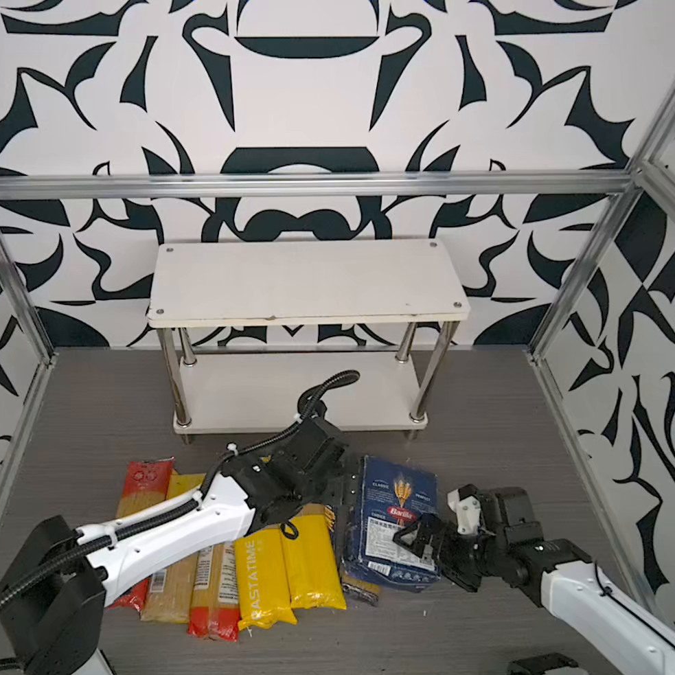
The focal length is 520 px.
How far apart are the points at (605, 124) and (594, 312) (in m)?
0.359
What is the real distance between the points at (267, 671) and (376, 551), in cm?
24.9
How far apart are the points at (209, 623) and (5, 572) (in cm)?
40.9
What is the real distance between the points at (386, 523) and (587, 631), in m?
0.347
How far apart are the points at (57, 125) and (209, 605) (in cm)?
83.4
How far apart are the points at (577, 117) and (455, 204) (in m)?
0.226
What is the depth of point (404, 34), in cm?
78.3
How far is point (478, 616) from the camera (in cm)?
83.8
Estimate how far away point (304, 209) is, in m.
1.016
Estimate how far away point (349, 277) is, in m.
1.050
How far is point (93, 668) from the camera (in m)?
0.567
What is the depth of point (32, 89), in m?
0.837
